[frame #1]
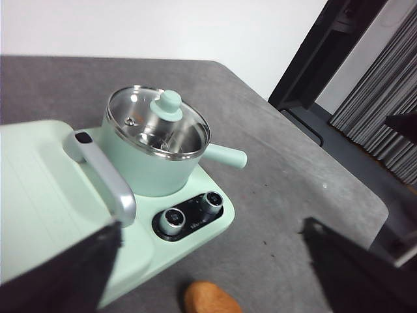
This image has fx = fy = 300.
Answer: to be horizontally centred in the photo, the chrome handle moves right.
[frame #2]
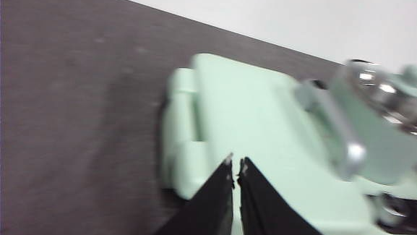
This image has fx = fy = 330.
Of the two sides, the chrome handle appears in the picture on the right.
